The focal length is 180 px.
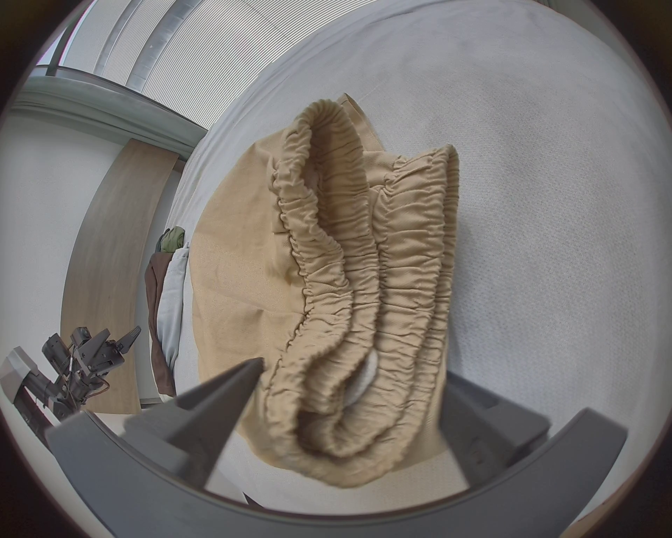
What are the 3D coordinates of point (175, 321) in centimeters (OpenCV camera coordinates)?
(-35.5, 11.5, 31.5)

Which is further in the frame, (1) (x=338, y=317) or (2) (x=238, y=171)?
(2) (x=238, y=171)

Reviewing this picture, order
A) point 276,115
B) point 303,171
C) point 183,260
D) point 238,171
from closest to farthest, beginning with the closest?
point 303,171 < point 238,171 < point 276,115 < point 183,260

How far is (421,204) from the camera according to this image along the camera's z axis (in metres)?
0.068

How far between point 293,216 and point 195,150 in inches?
53.03

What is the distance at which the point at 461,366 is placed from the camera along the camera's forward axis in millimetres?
68

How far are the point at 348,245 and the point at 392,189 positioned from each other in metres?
0.033

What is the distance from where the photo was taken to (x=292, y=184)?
0.065 meters

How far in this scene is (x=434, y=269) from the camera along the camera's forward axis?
0.224 ft

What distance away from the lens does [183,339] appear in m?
0.294

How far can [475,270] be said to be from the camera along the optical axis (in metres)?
0.072

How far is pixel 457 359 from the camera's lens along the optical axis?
69 mm

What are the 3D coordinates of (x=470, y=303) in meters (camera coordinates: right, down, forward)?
(0.062, 0.016, 0.071)

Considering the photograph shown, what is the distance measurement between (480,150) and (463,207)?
40 millimetres

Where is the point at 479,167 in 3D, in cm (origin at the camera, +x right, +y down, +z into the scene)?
(7.9, -5.6, 7.5)

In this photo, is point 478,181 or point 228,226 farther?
point 228,226

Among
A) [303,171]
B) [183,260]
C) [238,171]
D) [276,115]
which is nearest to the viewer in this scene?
[303,171]

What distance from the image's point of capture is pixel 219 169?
1.083ft

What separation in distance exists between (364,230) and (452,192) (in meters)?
0.044

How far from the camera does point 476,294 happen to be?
7.0cm

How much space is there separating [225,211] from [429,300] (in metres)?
0.166

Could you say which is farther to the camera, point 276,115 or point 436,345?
point 276,115

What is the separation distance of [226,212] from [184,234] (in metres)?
0.409
